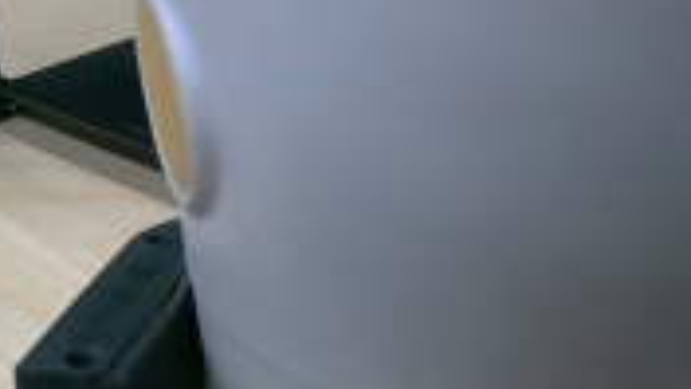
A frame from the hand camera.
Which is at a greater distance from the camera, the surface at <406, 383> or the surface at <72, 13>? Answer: The surface at <72, 13>.
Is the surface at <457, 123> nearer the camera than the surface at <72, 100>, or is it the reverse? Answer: The surface at <457, 123>.
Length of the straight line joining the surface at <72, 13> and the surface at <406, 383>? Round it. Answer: 50 centimeters.
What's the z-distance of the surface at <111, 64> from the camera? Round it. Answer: 40 centimeters.
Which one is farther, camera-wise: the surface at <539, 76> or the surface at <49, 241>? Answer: The surface at <49, 241>.
